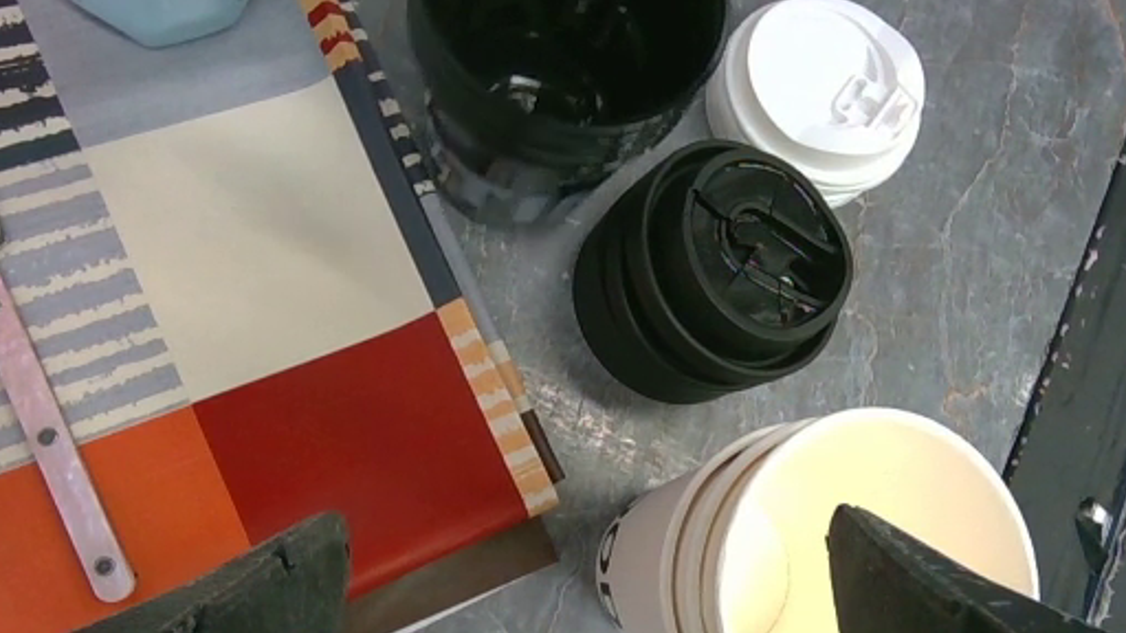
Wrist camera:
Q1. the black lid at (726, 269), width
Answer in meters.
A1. ~0.102 meters.

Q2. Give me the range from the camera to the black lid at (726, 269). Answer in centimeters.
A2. ~29.0 centimeters.

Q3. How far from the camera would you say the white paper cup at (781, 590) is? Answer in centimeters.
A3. ~30.8 centimeters.

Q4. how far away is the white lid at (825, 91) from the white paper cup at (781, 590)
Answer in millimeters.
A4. ~204 millimeters.

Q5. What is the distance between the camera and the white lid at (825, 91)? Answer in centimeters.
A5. ~35.4 centimeters.

